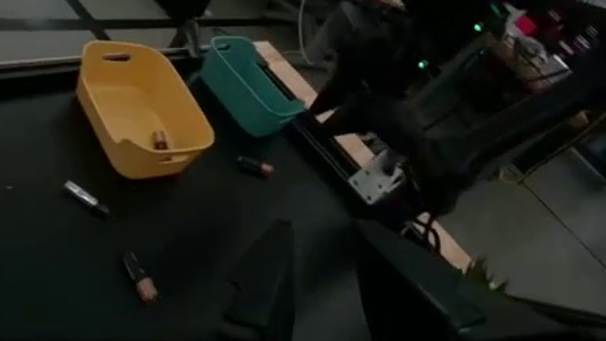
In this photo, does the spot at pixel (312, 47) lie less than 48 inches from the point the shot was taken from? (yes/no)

No.

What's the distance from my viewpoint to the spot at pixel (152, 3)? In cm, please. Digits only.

234.2

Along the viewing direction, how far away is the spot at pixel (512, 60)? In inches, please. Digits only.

90.5

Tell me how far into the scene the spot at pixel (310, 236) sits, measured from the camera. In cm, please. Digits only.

55.3

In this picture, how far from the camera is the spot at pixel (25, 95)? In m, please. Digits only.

0.419

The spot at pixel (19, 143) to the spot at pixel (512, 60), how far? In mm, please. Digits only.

2414

